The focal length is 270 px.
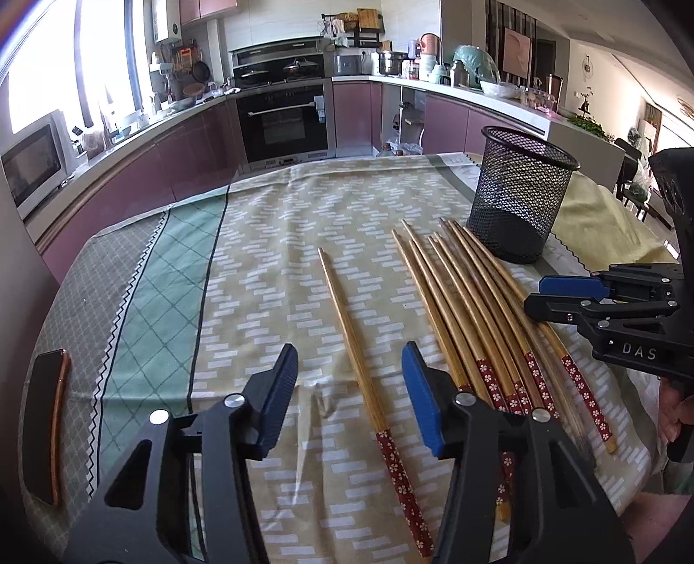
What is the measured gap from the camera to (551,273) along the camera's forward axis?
7.47 inches

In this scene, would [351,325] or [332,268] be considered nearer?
[351,325]

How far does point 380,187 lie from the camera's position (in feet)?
0.964

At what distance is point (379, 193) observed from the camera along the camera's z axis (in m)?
0.284

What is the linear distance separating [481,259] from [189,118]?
1.622 metres

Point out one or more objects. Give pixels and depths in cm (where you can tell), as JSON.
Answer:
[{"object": "phone", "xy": [44, 425]}, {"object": "patterned tablecloth", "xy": [269, 226], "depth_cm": 24.7}]

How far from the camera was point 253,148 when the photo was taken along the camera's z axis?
210.8 centimetres

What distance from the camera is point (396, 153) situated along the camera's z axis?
1556 millimetres

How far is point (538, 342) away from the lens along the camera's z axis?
0.142 meters

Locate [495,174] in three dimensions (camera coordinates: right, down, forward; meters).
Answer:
(0.114, -0.083, 0.173)

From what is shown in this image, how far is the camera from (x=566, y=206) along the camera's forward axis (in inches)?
10.77

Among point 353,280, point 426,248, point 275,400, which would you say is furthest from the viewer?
point 426,248

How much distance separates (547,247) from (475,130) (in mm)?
893

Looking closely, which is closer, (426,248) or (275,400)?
(275,400)

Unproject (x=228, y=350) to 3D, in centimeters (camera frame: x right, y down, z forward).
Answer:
(-7.6, 4.3, 15.2)

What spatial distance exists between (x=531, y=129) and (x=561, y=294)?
0.728 m

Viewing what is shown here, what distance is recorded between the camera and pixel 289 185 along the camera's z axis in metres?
0.302

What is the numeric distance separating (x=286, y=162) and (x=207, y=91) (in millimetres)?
1172
